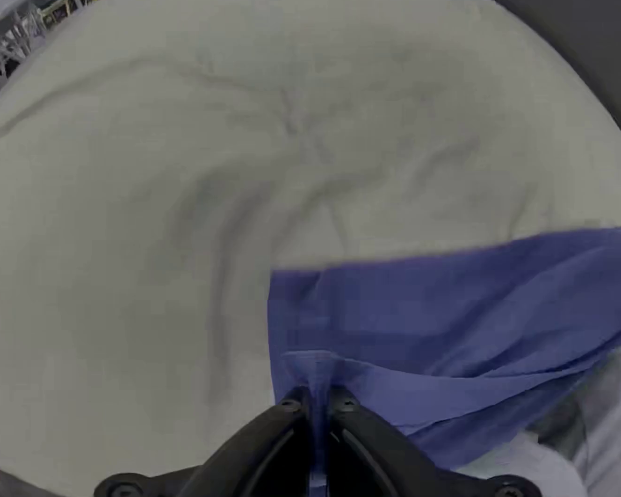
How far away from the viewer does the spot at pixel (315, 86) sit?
261 mm
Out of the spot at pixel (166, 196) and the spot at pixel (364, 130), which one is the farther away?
the spot at pixel (364, 130)
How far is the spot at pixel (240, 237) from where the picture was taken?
192 mm
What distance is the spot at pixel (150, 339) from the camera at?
161 mm
